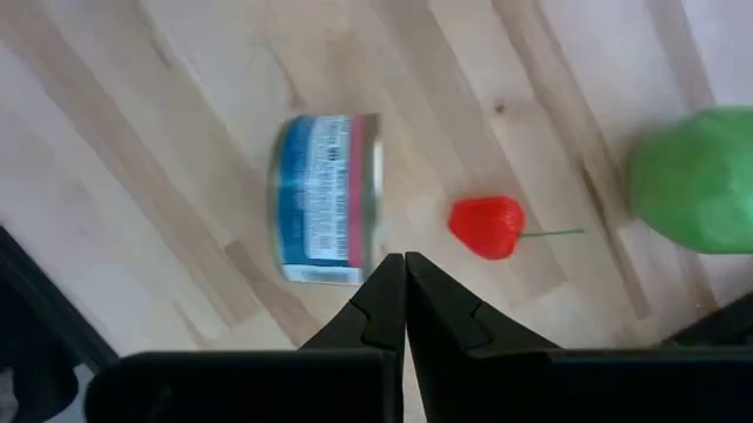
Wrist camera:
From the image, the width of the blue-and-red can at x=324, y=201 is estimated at 45 millimetres.
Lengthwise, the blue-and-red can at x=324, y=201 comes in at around 72 millimetres.
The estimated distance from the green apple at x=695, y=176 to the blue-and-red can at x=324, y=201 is 181 millimetres.
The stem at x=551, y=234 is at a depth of 245 millimetres.
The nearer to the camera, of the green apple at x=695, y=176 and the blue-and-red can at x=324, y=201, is the blue-and-red can.
